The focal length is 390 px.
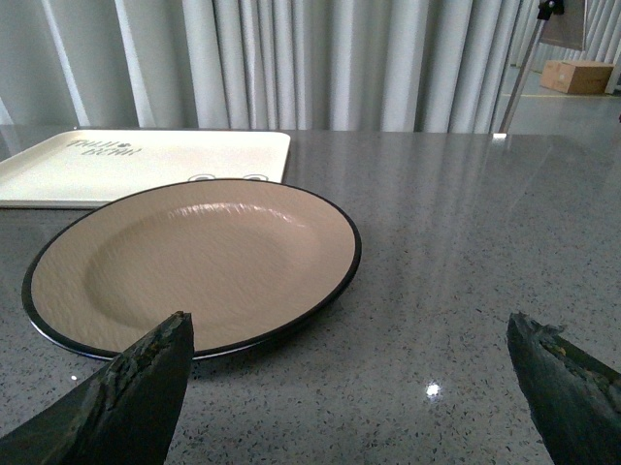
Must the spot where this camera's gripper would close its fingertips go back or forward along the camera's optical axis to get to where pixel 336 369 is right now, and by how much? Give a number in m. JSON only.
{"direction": "forward", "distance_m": 0.137}

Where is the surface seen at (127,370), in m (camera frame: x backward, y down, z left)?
(-0.075, 0.026, 0.036)

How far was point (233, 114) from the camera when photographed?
0.71 metres

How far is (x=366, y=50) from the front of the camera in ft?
2.16

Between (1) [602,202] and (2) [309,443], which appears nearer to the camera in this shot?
(2) [309,443]

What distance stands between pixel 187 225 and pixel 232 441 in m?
0.19

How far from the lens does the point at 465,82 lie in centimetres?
67.4

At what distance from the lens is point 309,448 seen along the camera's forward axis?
19.4 centimetres

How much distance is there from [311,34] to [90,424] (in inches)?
26.71

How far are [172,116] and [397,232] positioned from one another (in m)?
0.53

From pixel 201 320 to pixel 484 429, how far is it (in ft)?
0.58

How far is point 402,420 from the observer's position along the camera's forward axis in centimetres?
20.8

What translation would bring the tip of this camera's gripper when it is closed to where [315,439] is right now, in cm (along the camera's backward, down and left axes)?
(-9.8, 8.2, 0.5)

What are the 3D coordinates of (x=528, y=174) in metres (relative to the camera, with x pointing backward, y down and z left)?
(-0.536, -0.087, -0.304)

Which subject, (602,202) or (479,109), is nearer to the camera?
(602,202)

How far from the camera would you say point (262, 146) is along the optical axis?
0.61 meters

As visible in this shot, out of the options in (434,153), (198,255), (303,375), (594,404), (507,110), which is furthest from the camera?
(507,110)

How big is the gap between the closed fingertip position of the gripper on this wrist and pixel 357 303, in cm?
19.4

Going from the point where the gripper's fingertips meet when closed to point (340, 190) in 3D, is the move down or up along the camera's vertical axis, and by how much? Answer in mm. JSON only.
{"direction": "up", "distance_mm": 80}

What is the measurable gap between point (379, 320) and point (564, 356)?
199mm

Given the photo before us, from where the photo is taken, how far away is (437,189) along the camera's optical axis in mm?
484

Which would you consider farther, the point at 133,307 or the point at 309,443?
the point at 133,307

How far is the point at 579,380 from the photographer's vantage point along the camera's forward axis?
0.07 m

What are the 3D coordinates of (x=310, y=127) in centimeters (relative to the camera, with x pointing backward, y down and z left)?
(-71.0, -20.2, 0.1)

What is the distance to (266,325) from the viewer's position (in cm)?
20.8

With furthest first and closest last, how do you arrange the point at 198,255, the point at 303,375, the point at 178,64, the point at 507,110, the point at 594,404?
the point at 507,110 → the point at 178,64 → the point at 198,255 → the point at 303,375 → the point at 594,404

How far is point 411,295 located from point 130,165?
0.44 m
